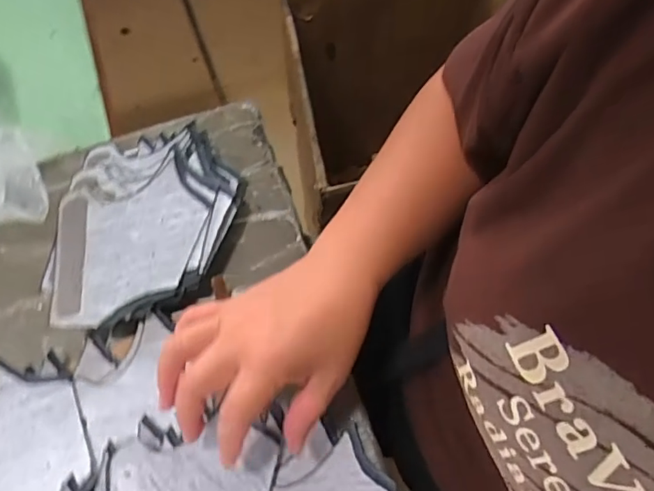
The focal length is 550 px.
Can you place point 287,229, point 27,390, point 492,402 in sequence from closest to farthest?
point 492,402, point 27,390, point 287,229

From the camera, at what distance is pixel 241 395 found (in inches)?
12.20

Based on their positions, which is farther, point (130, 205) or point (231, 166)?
point (231, 166)

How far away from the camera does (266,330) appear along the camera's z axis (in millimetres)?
319

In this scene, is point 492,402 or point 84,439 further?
point 84,439

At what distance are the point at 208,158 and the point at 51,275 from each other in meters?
0.147

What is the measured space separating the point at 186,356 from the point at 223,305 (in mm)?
40

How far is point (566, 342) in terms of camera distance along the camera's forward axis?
0.262 m

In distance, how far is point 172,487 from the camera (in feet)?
1.156

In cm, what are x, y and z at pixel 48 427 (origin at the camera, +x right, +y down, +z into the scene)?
(-19.3, 12.6, 37.9)

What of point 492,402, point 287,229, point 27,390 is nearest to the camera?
point 492,402

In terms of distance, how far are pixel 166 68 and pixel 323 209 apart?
3.900 feet

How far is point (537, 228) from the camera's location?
0.269 meters

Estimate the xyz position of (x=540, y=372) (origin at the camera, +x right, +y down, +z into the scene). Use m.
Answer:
(0.107, 0.064, 0.273)

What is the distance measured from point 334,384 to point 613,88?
0.709 feet

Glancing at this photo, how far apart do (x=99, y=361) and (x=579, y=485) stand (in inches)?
12.68

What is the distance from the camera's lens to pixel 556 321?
26.4 centimetres

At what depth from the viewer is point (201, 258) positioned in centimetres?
41.5

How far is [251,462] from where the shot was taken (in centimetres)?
36.6

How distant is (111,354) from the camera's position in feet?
1.336

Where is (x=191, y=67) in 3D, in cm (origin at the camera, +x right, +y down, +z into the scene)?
(-39.7, -52.1, 160.0)

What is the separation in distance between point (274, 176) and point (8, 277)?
230 millimetres

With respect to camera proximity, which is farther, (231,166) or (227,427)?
(231,166)
